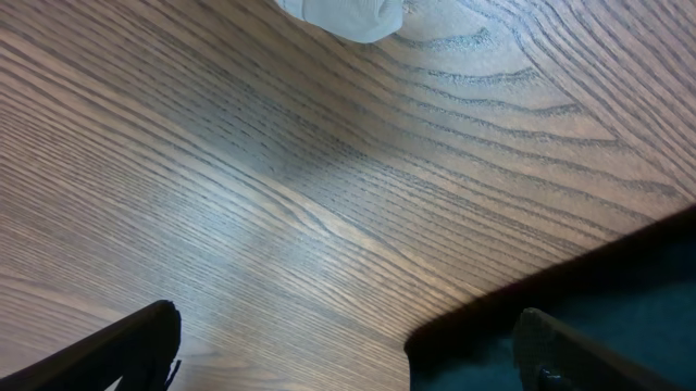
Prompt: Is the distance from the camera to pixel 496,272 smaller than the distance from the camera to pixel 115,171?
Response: Nope

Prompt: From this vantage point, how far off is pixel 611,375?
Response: 0.062 m

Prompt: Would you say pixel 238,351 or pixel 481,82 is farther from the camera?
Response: Pixel 238,351

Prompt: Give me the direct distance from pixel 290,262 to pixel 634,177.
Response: 0.205 m

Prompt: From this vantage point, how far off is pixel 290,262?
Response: 0.227 m

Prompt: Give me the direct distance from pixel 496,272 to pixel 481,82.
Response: 0.125 m

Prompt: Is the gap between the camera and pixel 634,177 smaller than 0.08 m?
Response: Nope

